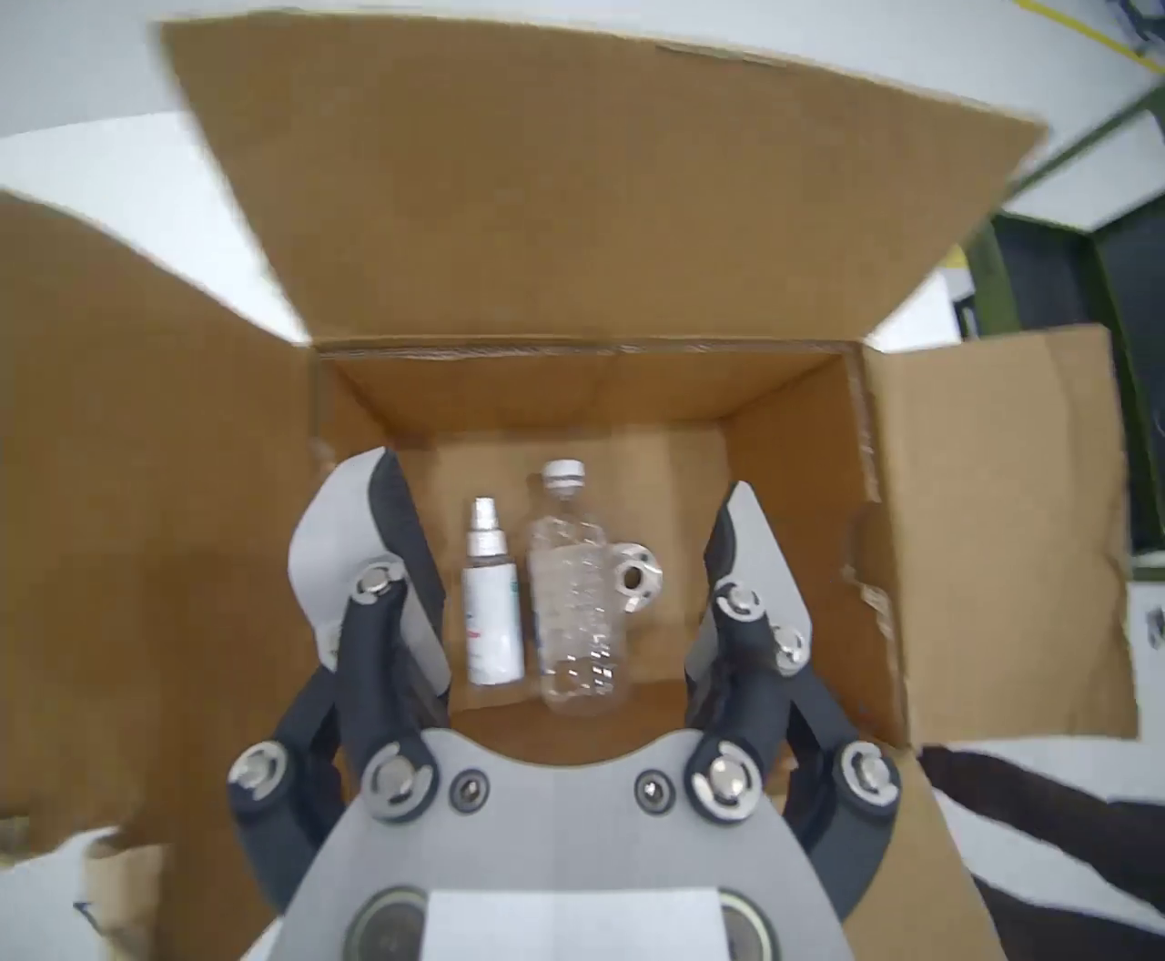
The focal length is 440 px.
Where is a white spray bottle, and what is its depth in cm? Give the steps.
Pixel: (491, 600)
Endpoints: (483, 497), (497, 685)
Size in pixels = sqrt((497 - 483)^2 + (685 - 497)^2) = 189 px
Real size ≈ 13.4 cm
Distance from the camera = focal length * real size / size in pixels = 440 * 13.4 / 189 = 31.2 cm
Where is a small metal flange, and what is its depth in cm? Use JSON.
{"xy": [635, 573], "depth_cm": 35.5}
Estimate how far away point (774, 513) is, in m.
0.331
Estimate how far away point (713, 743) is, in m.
0.061
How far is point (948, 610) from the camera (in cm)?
23.1
